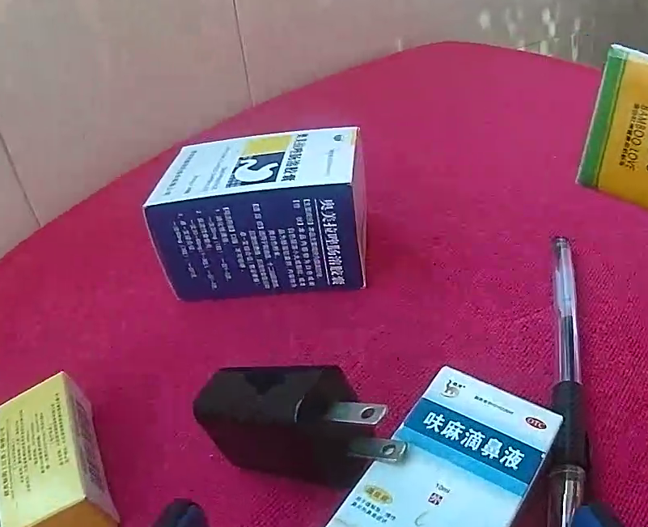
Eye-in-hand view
- Is it more than 4.9 inches from the camera to point (37,190)?
- yes
- I want to know how far point (176,478) is from the camera.
- 5.6 inches
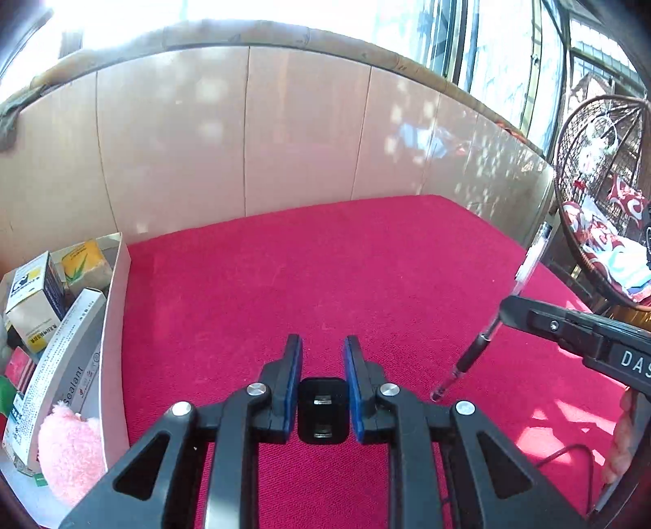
- Is it more than 13 inches from the camera to point (161,409)?
- no
- I want to know how far point (374,307) is from the camera.
- 9.5 inches
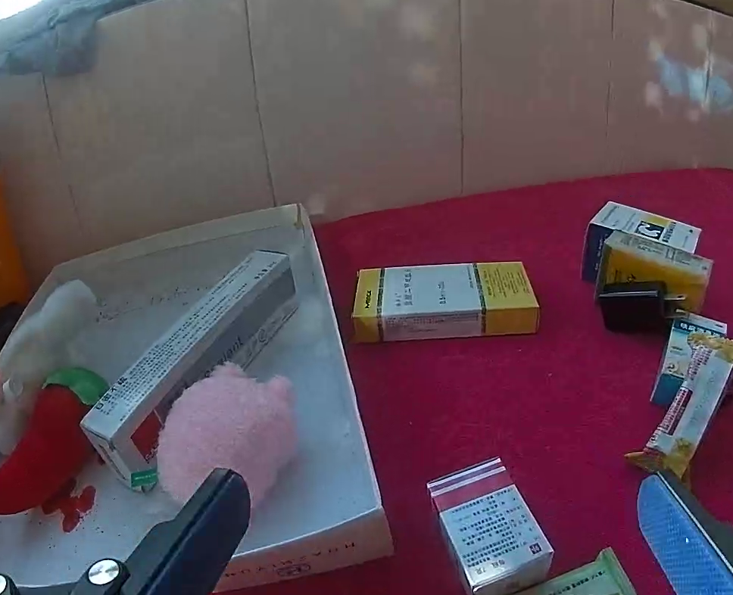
- Is it more than 20 inches from the camera to point (415,67)?
- no
- I want to know how far point (560,328) is from the camera.
- 11.1 inches
